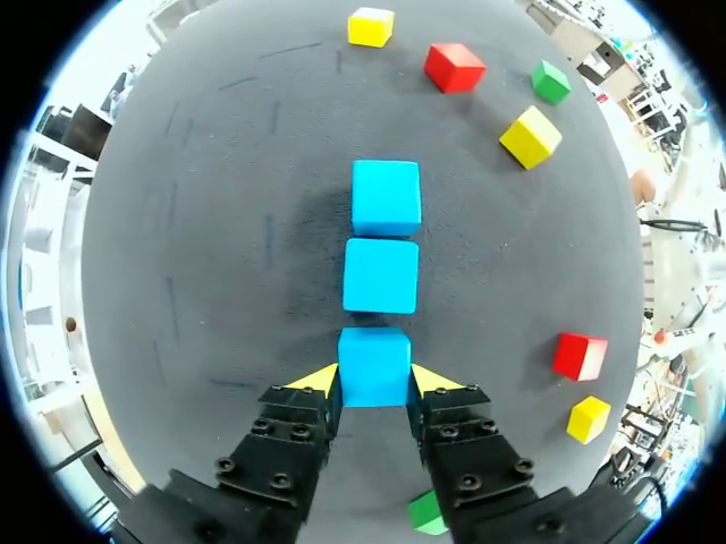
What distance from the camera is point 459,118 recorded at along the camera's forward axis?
0.132 meters

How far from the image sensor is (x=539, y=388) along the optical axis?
5.14 inches

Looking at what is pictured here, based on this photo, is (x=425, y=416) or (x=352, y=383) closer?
(x=425, y=416)

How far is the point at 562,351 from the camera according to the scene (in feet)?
0.411

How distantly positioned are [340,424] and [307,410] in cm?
7.2

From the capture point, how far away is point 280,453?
5.2 centimetres

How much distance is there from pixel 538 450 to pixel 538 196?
21.2cm

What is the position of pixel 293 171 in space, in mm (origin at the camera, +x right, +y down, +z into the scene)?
(-48, -63, 128)

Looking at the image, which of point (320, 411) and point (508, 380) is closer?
point (320, 411)

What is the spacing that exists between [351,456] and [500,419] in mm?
107

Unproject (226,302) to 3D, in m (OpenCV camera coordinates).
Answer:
(-0.090, 0.015, 0.125)

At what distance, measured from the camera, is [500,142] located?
5.22 inches

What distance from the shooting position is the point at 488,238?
0.131m

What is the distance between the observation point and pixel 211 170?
126 millimetres

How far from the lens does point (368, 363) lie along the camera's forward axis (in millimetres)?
98

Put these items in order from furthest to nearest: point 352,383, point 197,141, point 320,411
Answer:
point 197,141 > point 352,383 > point 320,411

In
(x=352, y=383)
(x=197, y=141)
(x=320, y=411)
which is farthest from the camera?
(x=197, y=141)

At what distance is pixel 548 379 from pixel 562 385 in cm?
2.2

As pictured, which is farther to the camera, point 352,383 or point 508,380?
point 508,380

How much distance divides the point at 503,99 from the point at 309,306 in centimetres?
21.7

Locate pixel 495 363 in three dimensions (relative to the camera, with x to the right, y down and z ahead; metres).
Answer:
(0.076, 0.054, 0.130)

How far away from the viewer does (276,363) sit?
0.126 meters

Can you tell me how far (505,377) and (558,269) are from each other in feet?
0.278
